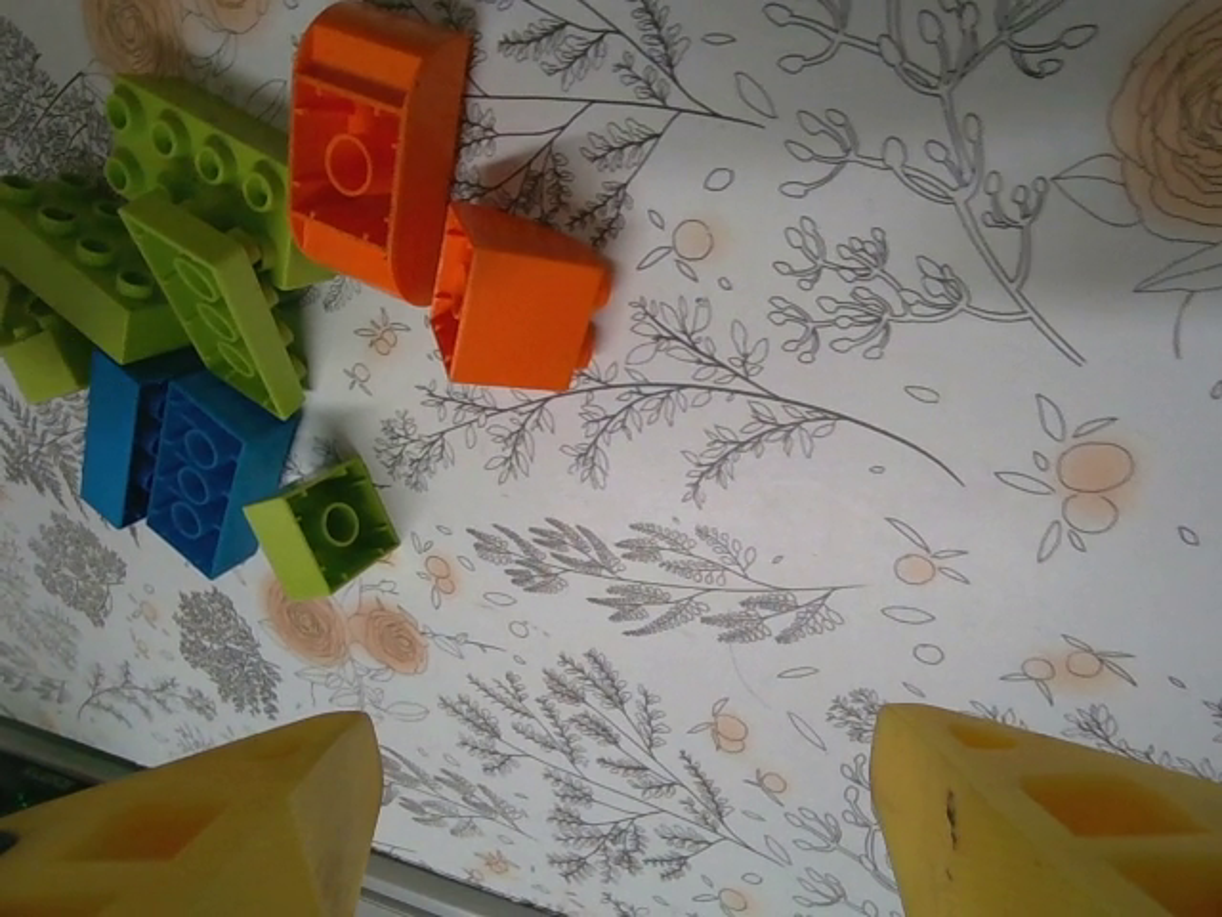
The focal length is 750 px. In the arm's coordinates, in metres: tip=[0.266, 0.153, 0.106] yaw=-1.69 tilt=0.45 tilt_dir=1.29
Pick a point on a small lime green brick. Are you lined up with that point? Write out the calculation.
Small lime green brick: pixel (325, 526)
Spot straight below the gripper: (794, 475)
Error right in the picture ≈ -0.131 m
Error up in the picture ≈ -0.028 m
Picture right, in the arm's axes = (cos(yaw), sin(yaw)) = (cos(-1.69), sin(-1.69)) = (-0.119, -0.993)
Picture up, in the arm's axes = (-sin(yaw), cos(yaw)) = (0.993, -0.119)
Move = error right × picture right + error up × picture up = -0.131 × (-0.119, -0.993) + (-0.028) × (0.993, -0.119) = (-0.012, 0.133) m
Target = tip + move = (0.266, 0.153) + (-0.012, 0.133) = (0.254, 0.286) m
Length of the move = √((-0.012)² + 0.133²) = 0.134 m
Lined up (within 0.02 m)? 0.134 ≥ 0.02, so no
